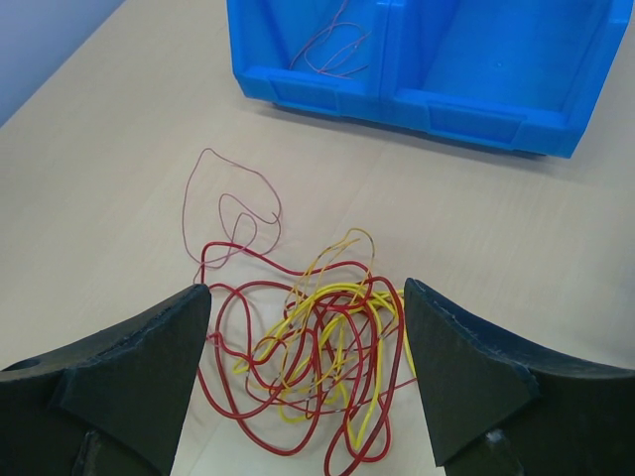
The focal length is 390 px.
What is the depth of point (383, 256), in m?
0.319
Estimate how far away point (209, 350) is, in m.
0.316
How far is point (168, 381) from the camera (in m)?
0.108
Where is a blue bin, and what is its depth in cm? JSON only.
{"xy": [494, 73], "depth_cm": 37.2}
